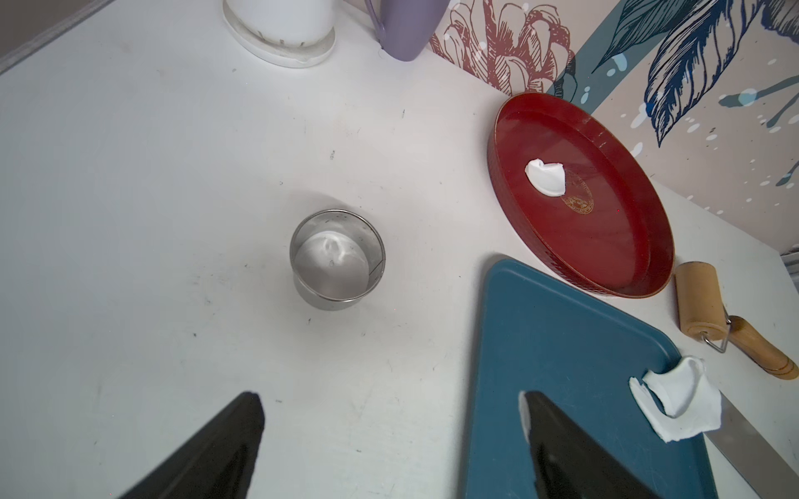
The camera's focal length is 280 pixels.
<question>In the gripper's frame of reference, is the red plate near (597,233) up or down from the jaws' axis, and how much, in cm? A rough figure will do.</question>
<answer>Shift 7 cm down.</answer>
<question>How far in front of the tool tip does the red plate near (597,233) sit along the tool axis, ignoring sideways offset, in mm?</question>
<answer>Something like 284 mm.</answer>
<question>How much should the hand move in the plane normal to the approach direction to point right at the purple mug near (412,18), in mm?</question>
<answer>It's 21 mm right and 161 mm up.</answer>
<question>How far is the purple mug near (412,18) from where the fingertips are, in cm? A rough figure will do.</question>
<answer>Around 38 cm to the purple mug near (412,18).</answer>
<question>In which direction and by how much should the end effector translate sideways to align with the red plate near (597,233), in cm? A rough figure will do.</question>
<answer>28 cm right, more or less.</answer>
